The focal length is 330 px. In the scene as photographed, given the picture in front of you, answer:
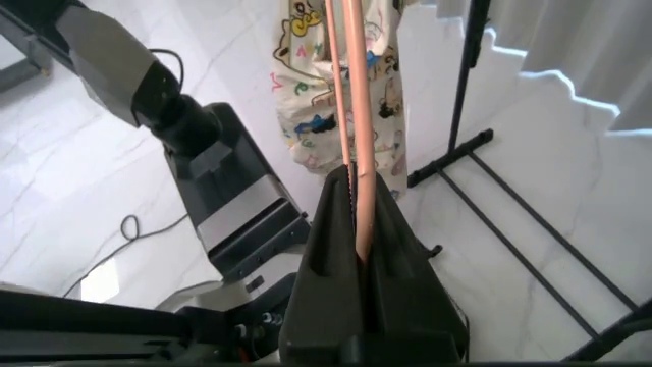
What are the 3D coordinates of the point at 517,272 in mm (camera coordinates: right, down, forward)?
(611, 285, 1034)

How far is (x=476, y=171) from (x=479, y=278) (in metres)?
0.402

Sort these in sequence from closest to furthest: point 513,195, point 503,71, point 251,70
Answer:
point 513,195 → point 503,71 → point 251,70

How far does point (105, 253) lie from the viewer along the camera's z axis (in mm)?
1411

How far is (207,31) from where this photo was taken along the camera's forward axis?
2096mm

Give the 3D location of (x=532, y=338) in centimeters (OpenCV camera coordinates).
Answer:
(60.3, 45.3, 94.2)

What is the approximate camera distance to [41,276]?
146.3 cm

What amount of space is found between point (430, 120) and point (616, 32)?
25.30 inches

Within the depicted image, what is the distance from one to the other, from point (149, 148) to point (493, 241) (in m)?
1.582

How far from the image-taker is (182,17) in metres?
2.257

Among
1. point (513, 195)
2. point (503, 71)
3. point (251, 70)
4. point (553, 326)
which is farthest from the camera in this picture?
point (251, 70)

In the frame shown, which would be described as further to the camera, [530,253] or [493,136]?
[493,136]

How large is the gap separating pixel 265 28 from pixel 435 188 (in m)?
1.411

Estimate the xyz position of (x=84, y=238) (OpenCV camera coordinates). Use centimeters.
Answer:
(-109.7, 25.4, 149.0)

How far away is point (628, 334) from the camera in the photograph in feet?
2.903

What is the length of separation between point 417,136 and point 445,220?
387 millimetres

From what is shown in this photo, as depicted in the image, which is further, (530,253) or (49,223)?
(49,223)

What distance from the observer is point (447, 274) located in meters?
1.073

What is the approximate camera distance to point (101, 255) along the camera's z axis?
4.628ft

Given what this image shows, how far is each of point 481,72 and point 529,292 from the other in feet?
3.089

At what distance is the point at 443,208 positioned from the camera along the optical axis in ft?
3.907

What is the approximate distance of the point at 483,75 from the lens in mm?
1442
